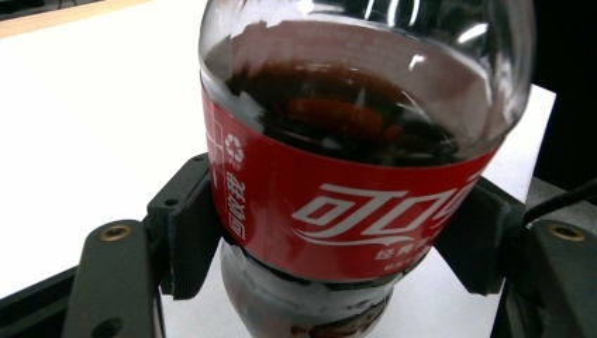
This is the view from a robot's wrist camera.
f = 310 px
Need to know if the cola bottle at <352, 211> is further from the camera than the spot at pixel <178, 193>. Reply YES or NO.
NO
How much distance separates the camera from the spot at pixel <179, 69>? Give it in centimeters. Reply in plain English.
The z-distance from the camera to the spot at pixel <179, 69> is 32.5cm.
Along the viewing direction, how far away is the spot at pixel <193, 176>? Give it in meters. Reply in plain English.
The camera is separated from the spot at pixel <193, 176> by 0.088m.
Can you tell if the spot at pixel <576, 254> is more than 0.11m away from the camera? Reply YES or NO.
NO
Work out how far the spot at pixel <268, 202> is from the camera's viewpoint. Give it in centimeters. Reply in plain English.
From the lens, the spot at pixel <268, 202> is about 6.1cm away.
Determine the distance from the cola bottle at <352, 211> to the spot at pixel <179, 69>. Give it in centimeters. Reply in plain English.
The real-world distance between the cola bottle at <352, 211> and the spot at pixel <179, 69> is approximately 32.2cm.
